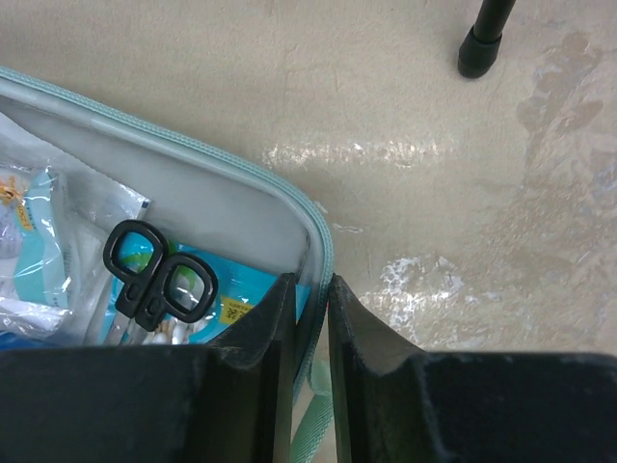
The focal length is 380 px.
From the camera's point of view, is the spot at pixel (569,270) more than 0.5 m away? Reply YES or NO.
NO
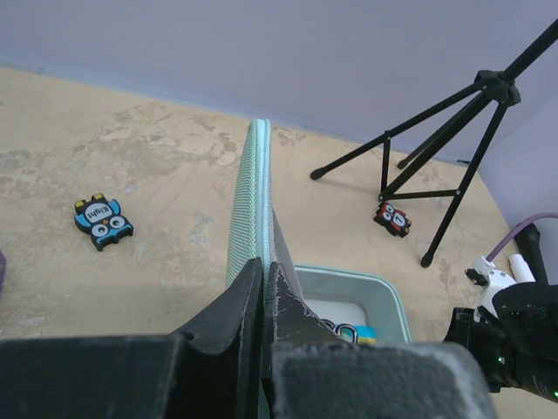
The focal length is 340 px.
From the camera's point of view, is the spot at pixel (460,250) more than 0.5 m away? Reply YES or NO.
YES
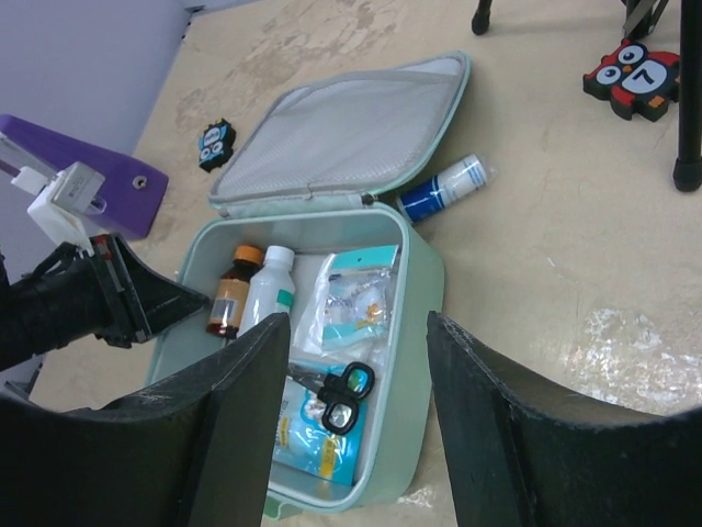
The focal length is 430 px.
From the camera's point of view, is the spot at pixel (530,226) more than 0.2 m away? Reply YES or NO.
YES
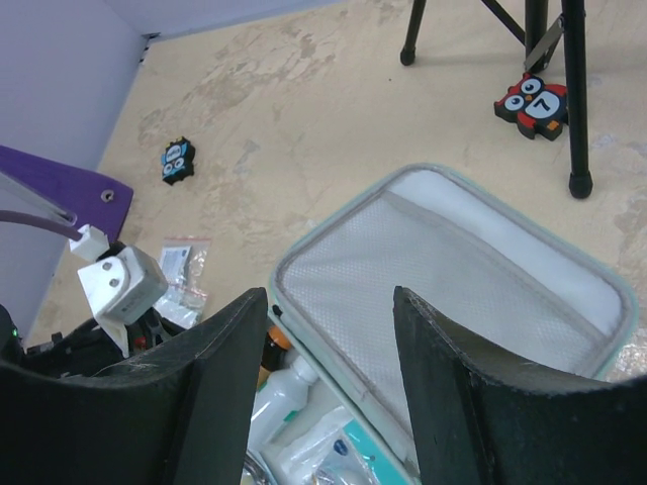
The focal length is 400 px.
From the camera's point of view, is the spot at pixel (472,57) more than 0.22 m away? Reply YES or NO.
YES
